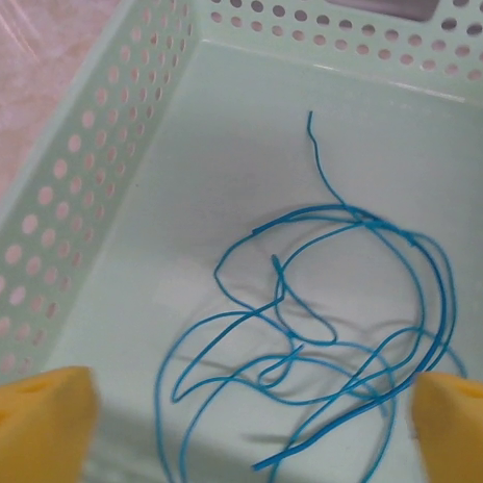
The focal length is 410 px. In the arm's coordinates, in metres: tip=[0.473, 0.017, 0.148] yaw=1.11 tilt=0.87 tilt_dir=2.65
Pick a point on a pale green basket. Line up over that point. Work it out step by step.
Pale green basket: pixel (81, 196)
Where the gripper would land: (245, 407)
Gap right in the picture ≈ -0.083 m
Gap up in the picture ≈ 0.096 m
Picture right, in the arm's axes = (cos(yaw), sin(yaw)) = (cos(1.11), sin(1.11)) = (0.445, 0.896)
Picture up, in the arm's axes = (-sin(yaw), cos(yaw)) = (-0.896, 0.445)
Move = gap right * picture right + gap up * picture up = -0.083 * (0.445, 0.896) + 0.096 * (-0.896, 0.445) = (-0.123, -0.032) m
New position = tip + move = (0.473, 0.017) + (-0.123, -0.032) = (0.350, -0.015) m
Length of the move = sqrt((-0.123)^2 + (-0.032)^2) = 0.127 m
Already lined up (within 0.02 m)? 0.127 >= 0.02, so no
